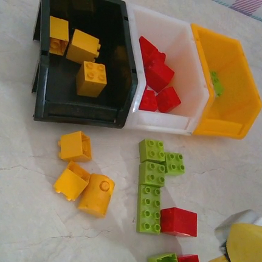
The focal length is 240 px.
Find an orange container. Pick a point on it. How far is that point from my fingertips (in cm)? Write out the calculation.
Where the fingertips would meet: at (108, 237), depth ≈ 9.3 cm
Orange container: at (231, 67), depth ≈ 44.3 cm
Ahead = object depth − fingertip depth = 44.3 − 9.3 = 35.0 cm
Right of the fingertips ≈ 23.5 cm
Down from the fingertips ≈ -18.4 cm
Straight-line distance = √(ahead² + right² + down²) = √(35.0² + 23.5² + (-18.4)²) = 46.0 cm
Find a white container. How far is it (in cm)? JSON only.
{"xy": [182, 54], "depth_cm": 39.1}
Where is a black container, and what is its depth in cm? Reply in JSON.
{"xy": [79, 112], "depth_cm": 29.9}
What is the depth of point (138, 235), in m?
0.315
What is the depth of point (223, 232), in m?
0.211
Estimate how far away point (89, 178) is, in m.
0.296
